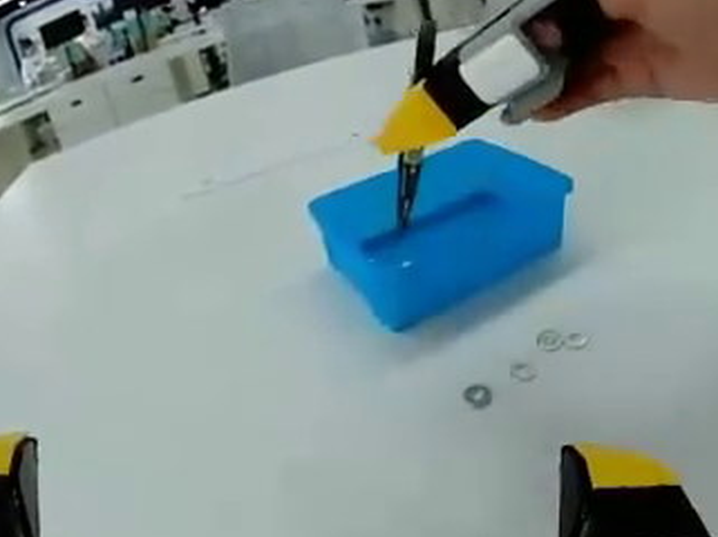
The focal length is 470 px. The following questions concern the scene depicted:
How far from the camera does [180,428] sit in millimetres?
273

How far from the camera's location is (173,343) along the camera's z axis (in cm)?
34.2

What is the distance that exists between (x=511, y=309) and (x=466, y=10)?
3.31 m

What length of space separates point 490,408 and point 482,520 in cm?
6.8

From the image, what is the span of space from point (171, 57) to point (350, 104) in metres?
2.12

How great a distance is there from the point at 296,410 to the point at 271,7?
168.1 cm

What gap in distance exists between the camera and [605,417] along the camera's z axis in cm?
22.5

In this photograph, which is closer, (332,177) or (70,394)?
(70,394)

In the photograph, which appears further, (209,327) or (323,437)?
(209,327)

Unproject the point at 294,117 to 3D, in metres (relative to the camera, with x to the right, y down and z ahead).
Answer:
(-0.102, -0.243, 0.729)

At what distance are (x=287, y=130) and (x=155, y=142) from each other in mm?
297

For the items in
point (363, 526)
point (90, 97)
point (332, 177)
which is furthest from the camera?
point (90, 97)

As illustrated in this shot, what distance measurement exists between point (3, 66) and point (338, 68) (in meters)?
5.80

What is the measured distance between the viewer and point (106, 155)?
0.81 m

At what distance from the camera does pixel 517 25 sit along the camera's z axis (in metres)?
0.16

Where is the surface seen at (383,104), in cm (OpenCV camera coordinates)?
(4.2, -25.3, 70.3)

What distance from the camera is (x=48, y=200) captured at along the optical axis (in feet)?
2.22

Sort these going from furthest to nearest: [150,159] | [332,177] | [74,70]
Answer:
[74,70] > [150,159] > [332,177]

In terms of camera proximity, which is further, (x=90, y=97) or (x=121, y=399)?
(x=90, y=97)

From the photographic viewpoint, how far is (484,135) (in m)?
0.54

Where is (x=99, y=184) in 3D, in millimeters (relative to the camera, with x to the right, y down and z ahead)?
(-419, -130, 675)

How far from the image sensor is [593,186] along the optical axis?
15.95 inches

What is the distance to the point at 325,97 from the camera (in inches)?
31.21
